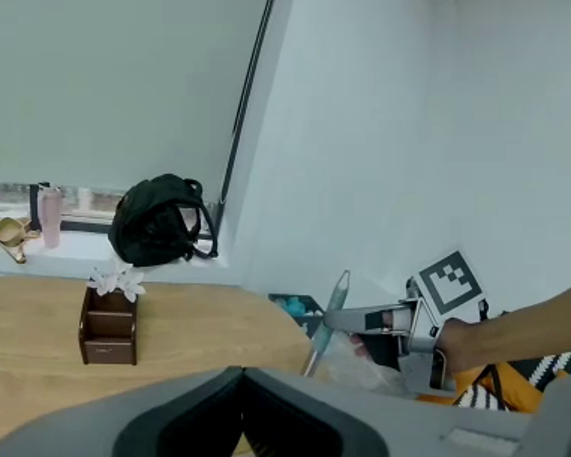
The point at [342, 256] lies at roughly one thousand three hundred thirty-six millimetres from the camera.
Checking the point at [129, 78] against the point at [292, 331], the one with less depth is the point at [292, 331].
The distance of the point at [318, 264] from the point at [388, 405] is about one thousand two hundred fourteen millimetres.
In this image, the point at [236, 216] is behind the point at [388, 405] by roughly nine hundred twenty-seven millimetres.
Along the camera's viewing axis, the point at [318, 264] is one thousand two hundred fifty-five millimetres out.
